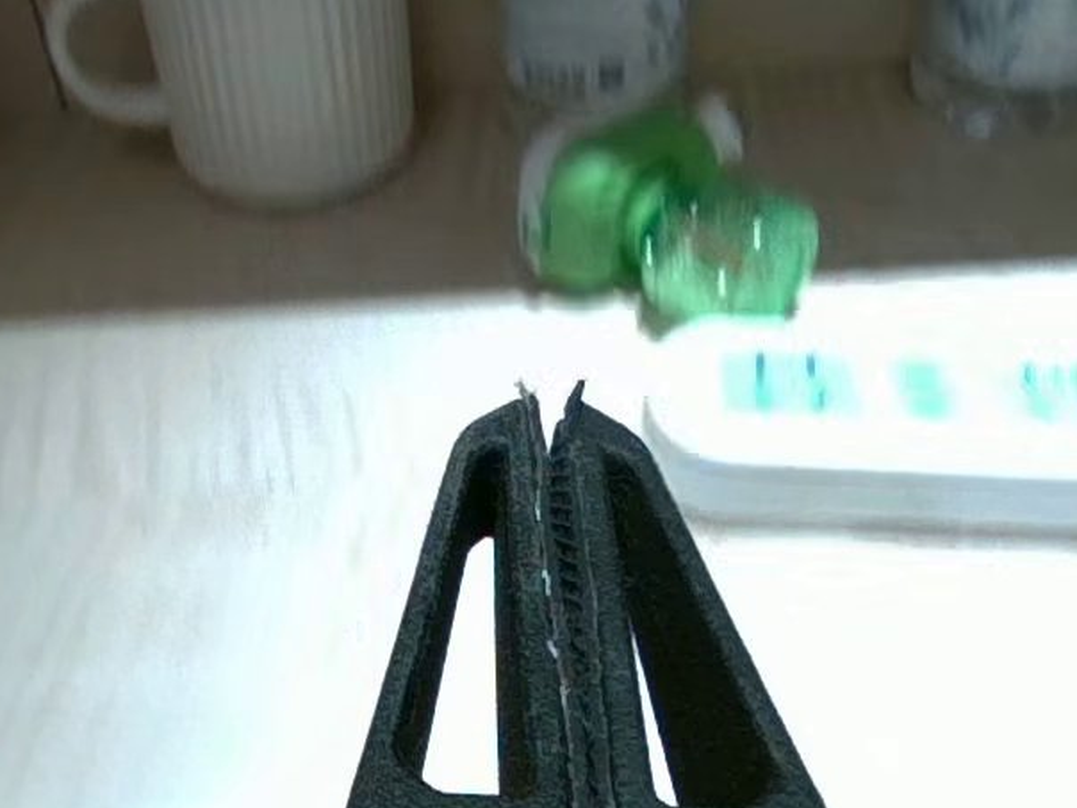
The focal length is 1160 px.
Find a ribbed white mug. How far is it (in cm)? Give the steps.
Location: (255, 116)
Edge pixels: (47, 42), (406, 19)
Size in the image = √((406 − 47)² + (42 − 19)²) = 360 px
True size ≈ 11.9 cm
Depth = focal length × true size / size in the image = 1160 × 11.9 / 360 = 38.3 cm
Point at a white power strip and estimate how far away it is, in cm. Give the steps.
Location: (1008, 437)
Edge pixels: (1014, 531), (1025, 348)
Size in the image = √((1025 − 1014)² + (531 − 348)²) = 183 px
True size ≈ 4.7 cm
Depth = focal length × true size / size in the image = 1160 × 4.7 / 183 = 29.8 cm
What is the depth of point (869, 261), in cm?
36.6
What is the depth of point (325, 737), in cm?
25.8
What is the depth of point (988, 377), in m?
0.284
